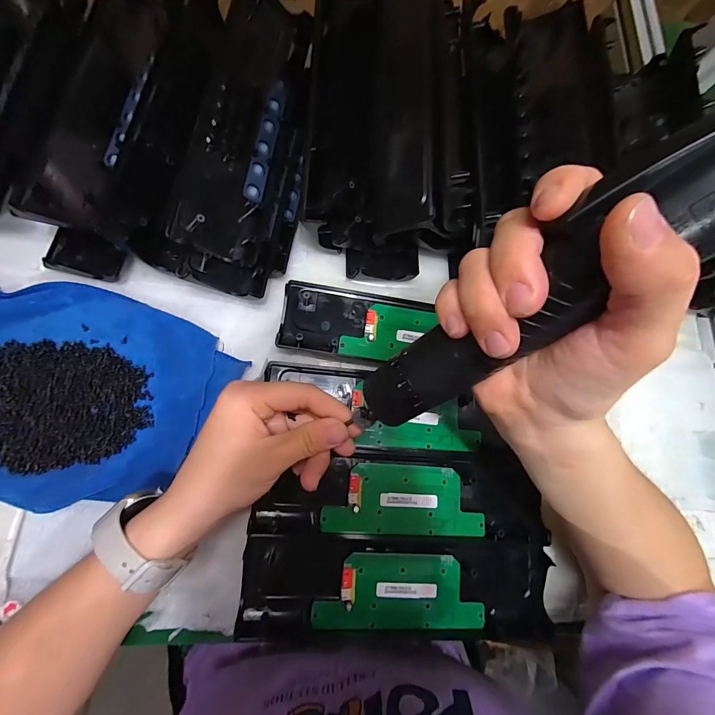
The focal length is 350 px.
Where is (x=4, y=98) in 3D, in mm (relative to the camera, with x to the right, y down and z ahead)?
(-286, -210, 287)

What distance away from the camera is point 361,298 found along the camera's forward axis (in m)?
0.339

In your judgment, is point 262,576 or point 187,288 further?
point 187,288

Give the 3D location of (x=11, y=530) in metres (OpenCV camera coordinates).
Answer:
(-0.252, 0.126, 0.257)

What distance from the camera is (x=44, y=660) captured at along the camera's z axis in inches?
8.07

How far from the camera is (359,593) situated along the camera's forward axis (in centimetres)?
27.4

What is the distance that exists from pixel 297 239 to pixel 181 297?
0.119 meters

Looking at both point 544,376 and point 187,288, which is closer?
point 544,376

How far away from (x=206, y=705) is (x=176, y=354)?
0.868 feet

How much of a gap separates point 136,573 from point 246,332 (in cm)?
18.7

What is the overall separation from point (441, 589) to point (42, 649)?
0.862ft

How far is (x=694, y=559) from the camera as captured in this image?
244 millimetres

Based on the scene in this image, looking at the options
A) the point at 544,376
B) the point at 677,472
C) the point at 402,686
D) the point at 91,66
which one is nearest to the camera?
the point at 544,376

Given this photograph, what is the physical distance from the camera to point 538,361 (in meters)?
0.157

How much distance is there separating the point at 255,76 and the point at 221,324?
0.721 ft

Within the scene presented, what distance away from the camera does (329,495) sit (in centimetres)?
29.5

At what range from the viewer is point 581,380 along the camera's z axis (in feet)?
0.462

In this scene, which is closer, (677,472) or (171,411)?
(171,411)

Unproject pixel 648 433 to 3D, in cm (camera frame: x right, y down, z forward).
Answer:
(29.0, 7.5, 35.2)

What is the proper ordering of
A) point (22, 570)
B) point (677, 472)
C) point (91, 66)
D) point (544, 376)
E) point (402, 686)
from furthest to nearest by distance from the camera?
point (677, 472)
point (91, 66)
point (22, 570)
point (402, 686)
point (544, 376)

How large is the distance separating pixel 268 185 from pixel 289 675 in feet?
1.286

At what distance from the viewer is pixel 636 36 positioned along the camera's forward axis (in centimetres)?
51.4

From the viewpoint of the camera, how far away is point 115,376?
11.22 inches
